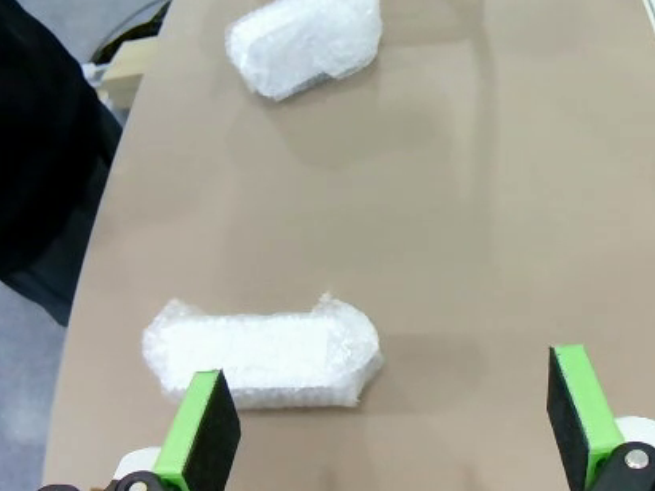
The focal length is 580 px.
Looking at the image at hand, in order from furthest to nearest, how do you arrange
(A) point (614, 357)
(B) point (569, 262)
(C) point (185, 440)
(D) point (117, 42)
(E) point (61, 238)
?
(D) point (117, 42)
(E) point (61, 238)
(B) point (569, 262)
(A) point (614, 357)
(C) point (185, 440)

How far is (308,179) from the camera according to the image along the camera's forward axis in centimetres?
54.2

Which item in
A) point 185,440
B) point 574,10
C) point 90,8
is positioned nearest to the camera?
point 185,440

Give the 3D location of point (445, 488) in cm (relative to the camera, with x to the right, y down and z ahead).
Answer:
(8.4, 18.1, 39.9)

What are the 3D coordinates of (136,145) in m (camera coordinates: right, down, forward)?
(-0.211, -0.106, 0.608)

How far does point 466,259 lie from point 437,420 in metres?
0.137

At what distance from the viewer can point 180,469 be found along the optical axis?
10.8 centimetres

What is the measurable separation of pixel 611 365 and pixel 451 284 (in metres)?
0.146

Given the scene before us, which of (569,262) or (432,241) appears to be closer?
(569,262)

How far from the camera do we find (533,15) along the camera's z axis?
1.897 feet

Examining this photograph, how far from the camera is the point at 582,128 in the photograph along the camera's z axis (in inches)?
19.87

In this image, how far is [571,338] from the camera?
42.6 cm

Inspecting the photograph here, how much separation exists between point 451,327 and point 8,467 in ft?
5.241

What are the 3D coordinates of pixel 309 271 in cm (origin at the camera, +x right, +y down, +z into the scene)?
(-1.5, 2.3, 50.0)

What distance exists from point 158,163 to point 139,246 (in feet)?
0.316

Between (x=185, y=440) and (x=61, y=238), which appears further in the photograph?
(x=61, y=238)

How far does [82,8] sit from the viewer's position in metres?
2.237

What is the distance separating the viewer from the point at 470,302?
1.502ft

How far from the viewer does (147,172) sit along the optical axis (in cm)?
58.9

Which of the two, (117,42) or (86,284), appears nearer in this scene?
(86,284)

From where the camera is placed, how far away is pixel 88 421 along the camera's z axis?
1.579 feet

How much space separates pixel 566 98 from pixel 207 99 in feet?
1.242

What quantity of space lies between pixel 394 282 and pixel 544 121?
21.4cm
